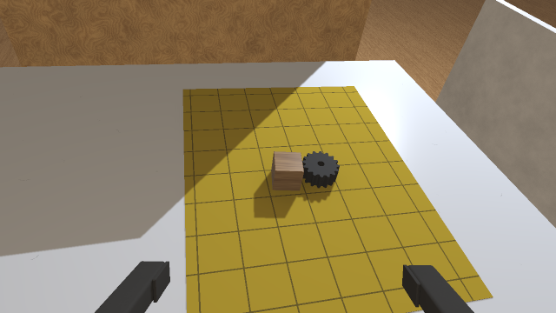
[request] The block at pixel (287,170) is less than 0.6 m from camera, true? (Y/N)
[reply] Y
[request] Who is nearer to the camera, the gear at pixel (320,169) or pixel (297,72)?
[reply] gear at pixel (320,169)
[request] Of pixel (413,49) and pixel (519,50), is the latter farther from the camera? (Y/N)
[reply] N
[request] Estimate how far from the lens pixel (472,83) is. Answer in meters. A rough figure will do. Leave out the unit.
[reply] 0.79
